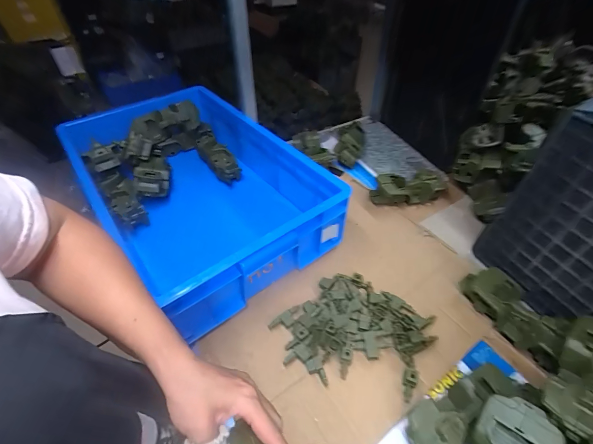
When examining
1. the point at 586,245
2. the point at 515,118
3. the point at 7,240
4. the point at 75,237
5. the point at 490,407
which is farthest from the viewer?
the point at 515,118

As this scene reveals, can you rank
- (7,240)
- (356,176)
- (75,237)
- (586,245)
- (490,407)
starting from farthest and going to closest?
(356,176) → (586,245) → (490,407) → (75,237) → (7,240)

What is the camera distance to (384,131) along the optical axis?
103.1cm

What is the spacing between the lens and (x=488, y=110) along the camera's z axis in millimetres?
707

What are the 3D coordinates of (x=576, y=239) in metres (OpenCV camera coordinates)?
(0.418, 0.027, 0.455)

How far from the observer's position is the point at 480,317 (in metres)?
0.555

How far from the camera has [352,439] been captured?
437 millimetres

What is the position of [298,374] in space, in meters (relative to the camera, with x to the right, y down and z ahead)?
(0.003, 0.247, 0.492)

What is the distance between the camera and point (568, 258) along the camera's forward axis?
0.474 meters

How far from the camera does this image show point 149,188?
715mm

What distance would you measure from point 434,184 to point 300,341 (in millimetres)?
488

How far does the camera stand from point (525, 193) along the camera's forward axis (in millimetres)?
498

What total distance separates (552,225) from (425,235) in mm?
236

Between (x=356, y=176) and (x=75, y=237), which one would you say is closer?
(x=75, y=237)

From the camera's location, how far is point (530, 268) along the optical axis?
0.533m

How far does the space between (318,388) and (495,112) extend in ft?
2.184

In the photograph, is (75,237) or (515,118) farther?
(515,118)

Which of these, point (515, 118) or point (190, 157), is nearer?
point (515, 118)

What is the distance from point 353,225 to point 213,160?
0.397 m

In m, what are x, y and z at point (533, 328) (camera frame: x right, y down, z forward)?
(0.384, 0.174, 0.494)

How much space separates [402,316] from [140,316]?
1.417 ft

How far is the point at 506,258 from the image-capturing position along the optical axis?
0.577m

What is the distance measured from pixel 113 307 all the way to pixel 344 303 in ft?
1.295
